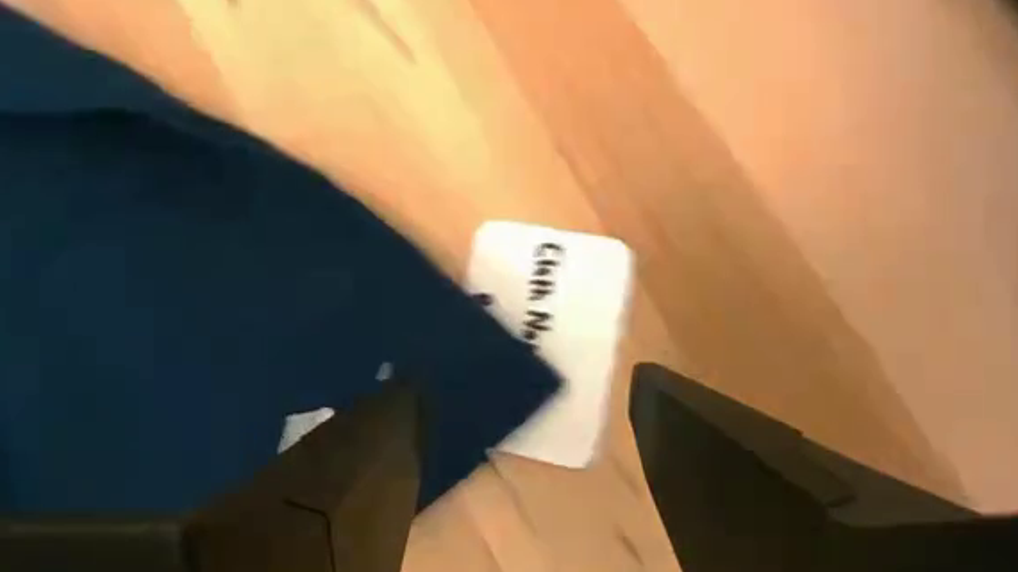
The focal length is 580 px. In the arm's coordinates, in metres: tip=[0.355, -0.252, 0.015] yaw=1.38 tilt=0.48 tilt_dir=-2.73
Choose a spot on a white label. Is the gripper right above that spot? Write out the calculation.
White label: pixel (558, 338)
Going straight down, the gripper lands at: (545, 380)
Gap right in the image ≈ 0.003 m
Gap up in the image ≈ 0.009 m
Image right, in the arm's axes = (cos(yaw), sin(yaw)) = (cos(1.38), sin(1.38)) = (0.190, 0.982)
Image up, in the arm's axes = (-sin(yaw), cos(yaw)) = (-0.982, 0.190)
Move = gap right * image right + gap up * image up = 0.003 * (0.190, 0.982) + 0.009 * (-0.982, 0.190) = (-0.008, 0.005) m
Goal = tip + move = (0.355, -0.252) + (-0.008, 0.005) = (0.347, -0.247) m
Distance to move = sqrt((-0.008)^2 + 0.005^2) = 0.009 m
Lined up (within 0.02 m)? 0.009 < 0.02, so yes
